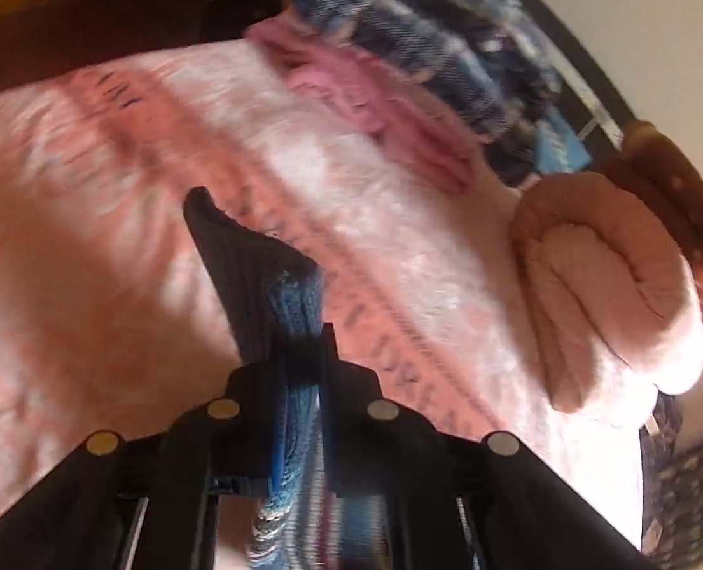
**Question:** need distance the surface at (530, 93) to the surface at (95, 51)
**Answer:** 125.7 centimeters

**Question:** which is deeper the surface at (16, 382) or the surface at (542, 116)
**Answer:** the surface at (542, 116)

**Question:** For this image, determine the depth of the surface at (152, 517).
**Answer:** 4.9 centimeters

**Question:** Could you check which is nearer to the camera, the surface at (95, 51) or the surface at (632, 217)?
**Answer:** the surface at (632, 217)

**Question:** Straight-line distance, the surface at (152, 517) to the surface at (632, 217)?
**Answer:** 80.6 centimeters

